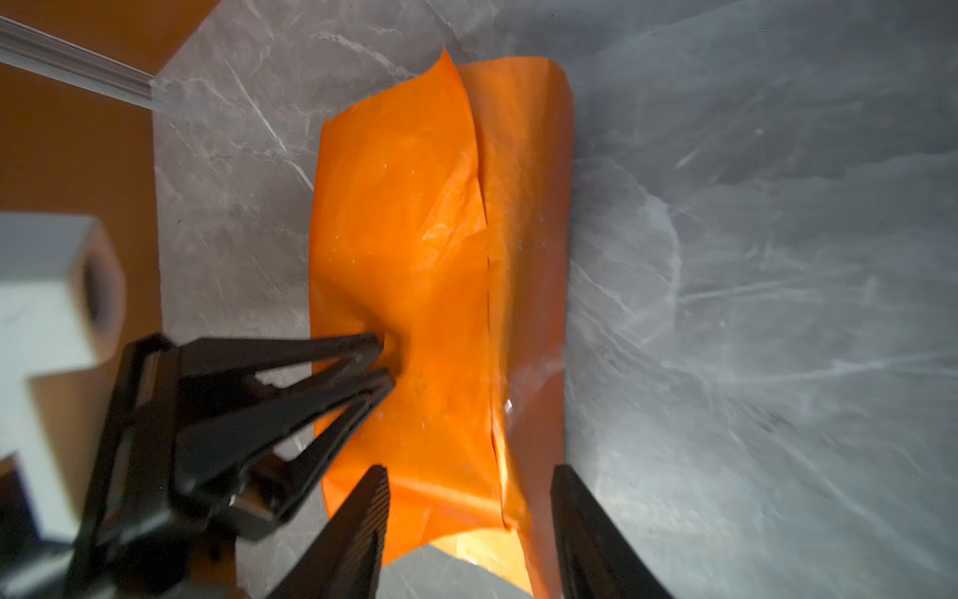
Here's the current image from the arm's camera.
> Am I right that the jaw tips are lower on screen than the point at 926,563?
no
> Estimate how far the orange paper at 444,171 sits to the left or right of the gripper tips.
left: 0.013 m
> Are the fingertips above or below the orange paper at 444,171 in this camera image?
below
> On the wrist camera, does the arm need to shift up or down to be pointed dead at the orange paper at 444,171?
up
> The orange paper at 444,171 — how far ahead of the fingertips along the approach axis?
0.096 m
